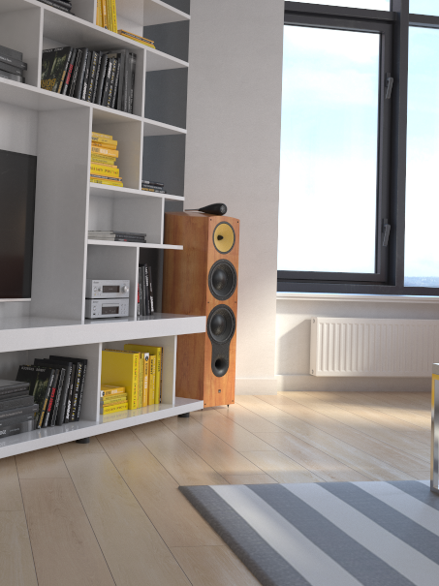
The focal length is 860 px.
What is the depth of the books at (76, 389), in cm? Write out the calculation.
Opposite edges: (74, 357), (65, 422)
Physical size: about 28.1 cm
Size in pixels = sqrt((74 - 65)^2 + (422 - 357)^2) = 66 px
Depth = focal length * physical size / size in pixels = 860 * 28.1 / 66 = 366.2 cm
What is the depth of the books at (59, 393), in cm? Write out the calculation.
Opposite edges: (48, 359), (55, 425)
Physical size: about 27.7 cm
Size in pixels = sqrt((55 - 48)^2 + (425 - 359)^2) = 66 px
Depth = focal length * physical size / size in pixels = 860 * 27.7 / 66 = 360.9 cm
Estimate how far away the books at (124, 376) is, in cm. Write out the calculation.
Opposite edges: (130, 351), (130, 409)
Physical size: about 27.1 cm
Size in pixels = 409 - 351 = 58 px
Depth = focal length * physical size / size in pixels = 860 * 27.1 / 58 = 401.8 cm
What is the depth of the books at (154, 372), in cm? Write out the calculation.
Opposite edges: (150, 345), (148, 404)
Physical size: about 28.8 cm
Size in pixels = sqrt((150 - 148)^2 + (404 - 345)^2) = 59 px
Depth = focal length * physical size / size in pixels = 860 * 28.8 / 59 = 419.8 cm
